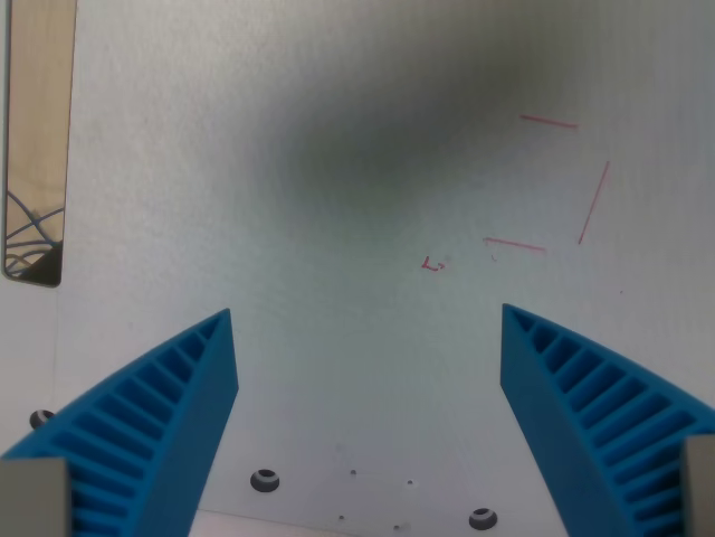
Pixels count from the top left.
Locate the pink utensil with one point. Not in the image.
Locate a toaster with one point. Not found.
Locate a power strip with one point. Power strip not visible.
